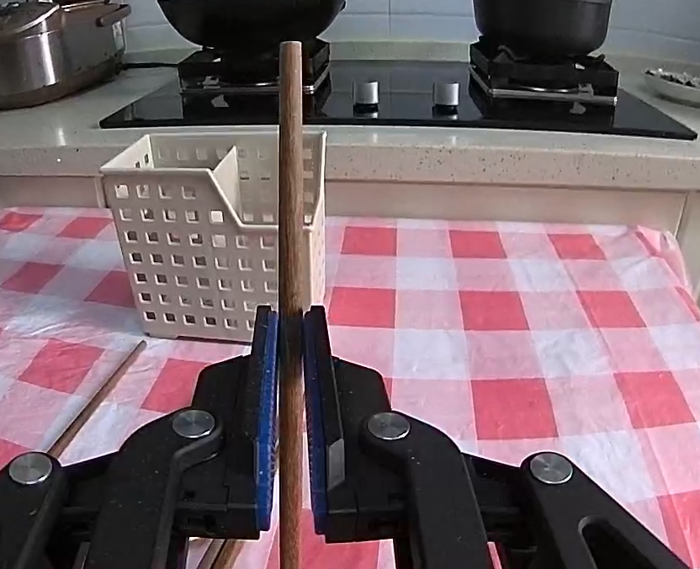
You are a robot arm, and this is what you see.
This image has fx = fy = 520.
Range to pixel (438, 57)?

~38.7 in.

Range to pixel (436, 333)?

~16.2 in.

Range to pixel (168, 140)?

~15.2 in.

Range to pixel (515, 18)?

~25.3 in.

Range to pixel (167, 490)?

~2.5 in.

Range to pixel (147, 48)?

~40.6 in.

